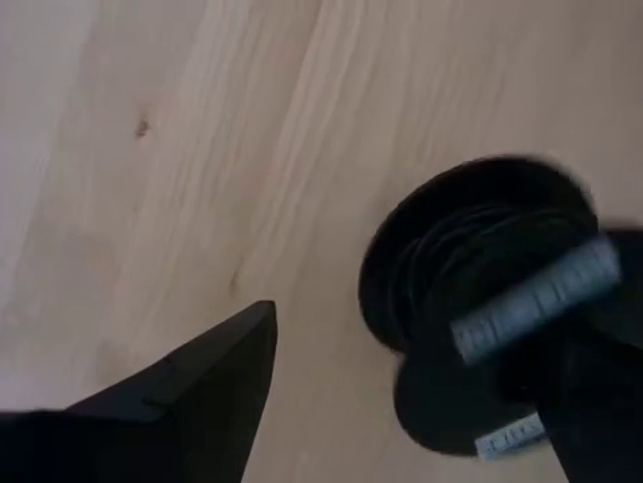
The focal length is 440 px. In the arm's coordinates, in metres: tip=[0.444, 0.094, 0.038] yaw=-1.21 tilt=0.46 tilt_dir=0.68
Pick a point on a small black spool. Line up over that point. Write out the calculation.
Small black spool: pixel (422, 263)
Spot straight below the gripper: (400, 318)
Offset right in the picture ≈ 0.007 m
Offset up in the picture ≈ 0.015 m
Picture right, in the arm's axes = (cos(yaw), sin(yaw)) = (cos(-1.21), sin(-1.21)) = (0.353, -0.936)
Picture up, in the arm's axes = (-sin(yaw), cos(yaw)) = (0.936, 0.353)
Move = offset right · picture right + offset up · picture up = 0.007 · (0.353, -0.936) + 0.015 · (0.936, 0.353) = (0.017, -0.001) m
Target = tip + move = (0.444, 0.094) + (0.017, -0.001) = (0.461, 0.093) m
Length of the move = √(0.017² + (-0.001)²) = 0.017 m
Already lined up (within 0.02 m)? 0.017 < 0.02, so yes
